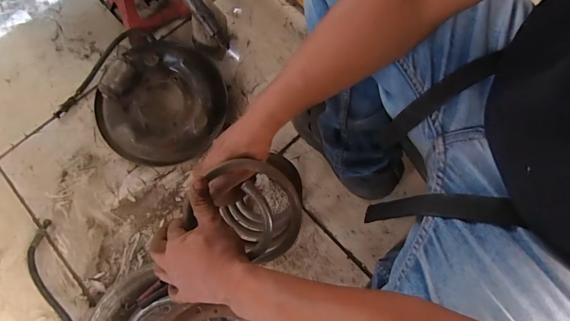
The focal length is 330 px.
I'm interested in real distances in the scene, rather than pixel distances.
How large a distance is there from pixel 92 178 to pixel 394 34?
63.9 centimetres

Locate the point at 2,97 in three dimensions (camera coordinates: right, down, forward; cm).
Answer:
(-62.1, -13.8, 71.9)

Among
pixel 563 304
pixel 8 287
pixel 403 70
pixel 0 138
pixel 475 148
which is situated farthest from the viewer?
pixel 0 138

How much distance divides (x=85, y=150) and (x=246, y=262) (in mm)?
546

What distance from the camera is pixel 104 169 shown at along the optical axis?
0.680m

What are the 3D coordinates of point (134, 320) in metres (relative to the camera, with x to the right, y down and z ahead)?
(-0.260, 0.276, 0.565)

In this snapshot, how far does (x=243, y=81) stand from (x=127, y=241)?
41.2 centimetres

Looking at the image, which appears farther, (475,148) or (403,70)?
(403,70)

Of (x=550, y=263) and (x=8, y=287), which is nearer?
(x=550, y=263)

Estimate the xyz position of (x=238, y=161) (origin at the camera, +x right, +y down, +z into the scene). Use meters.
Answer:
(-0.054, 0.001, 0.383)

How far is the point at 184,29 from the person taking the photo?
2.603 ft

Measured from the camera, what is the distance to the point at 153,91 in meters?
0.726

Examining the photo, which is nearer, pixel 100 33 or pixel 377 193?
pixel 377 193

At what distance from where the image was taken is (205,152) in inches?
27.76

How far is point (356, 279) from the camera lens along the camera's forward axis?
625 mm

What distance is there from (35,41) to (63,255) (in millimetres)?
500

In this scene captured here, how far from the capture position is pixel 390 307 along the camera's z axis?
24.3 centimetres

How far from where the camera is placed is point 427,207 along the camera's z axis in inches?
13.49

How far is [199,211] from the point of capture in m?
0.361

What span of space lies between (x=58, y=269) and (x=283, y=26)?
70.1cm

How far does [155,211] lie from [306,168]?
12.51 inches

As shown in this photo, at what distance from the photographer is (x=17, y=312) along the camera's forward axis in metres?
0.590

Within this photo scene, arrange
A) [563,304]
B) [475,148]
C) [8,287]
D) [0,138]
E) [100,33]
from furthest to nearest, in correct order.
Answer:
[100,33]
[0,138]
[8,287]
[475,148]
[563,304]
